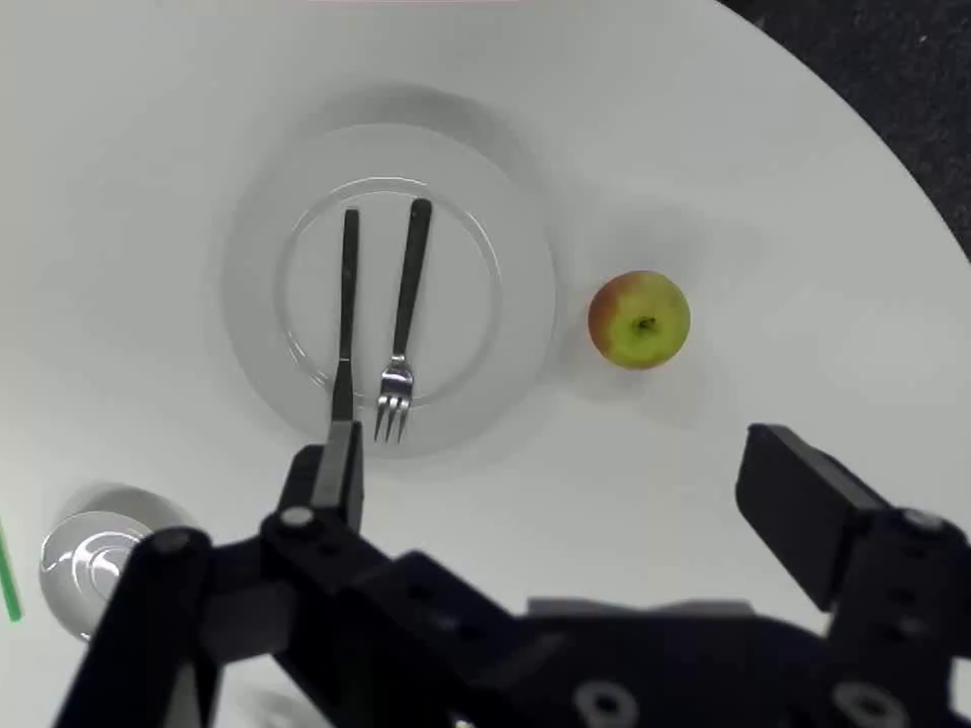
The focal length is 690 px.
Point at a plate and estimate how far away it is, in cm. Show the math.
Position in the image: (369, 165)
Opposite edges: (222, 289), (555, 289)
Apparent size = 555 - 222 = 333 px
Real size ≈ 25.8 cm
Distance = focal length · real size / apparent size = 690 · 25.8 / 333 = 53.5 cm
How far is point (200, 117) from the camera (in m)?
0.534
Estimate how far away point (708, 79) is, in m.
0.476
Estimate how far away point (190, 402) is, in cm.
59.0
